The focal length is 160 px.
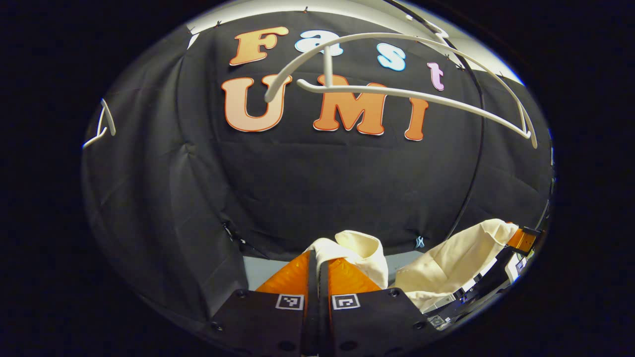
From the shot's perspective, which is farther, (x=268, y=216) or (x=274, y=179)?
(x=268, y=216)

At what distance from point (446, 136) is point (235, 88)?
55.38 inches

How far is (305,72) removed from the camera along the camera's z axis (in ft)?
1.941

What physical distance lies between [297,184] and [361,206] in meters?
0.445

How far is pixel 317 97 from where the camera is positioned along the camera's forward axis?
0.660 m

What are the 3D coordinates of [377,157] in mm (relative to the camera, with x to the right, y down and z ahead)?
(343, -153, 846)

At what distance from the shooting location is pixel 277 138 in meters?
0.743

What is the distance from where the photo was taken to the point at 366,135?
780mm

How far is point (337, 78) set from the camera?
620 millimetres

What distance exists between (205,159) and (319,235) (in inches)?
37.67

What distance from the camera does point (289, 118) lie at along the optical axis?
0.700m

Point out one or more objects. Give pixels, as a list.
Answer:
- white plastic hanger (397, 91)
- cream cotton shirt (449, 263)

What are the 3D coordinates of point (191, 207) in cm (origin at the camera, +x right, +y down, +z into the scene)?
(-69.0, 16.4, 65.6)

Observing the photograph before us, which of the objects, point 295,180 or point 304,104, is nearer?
point 304,104

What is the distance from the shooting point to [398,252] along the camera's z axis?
126.2 centimetres

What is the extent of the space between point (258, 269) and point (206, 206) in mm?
722

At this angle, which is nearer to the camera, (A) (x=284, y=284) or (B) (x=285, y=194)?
(A) (x=284, y=284)

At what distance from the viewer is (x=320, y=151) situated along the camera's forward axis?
0.799 metres
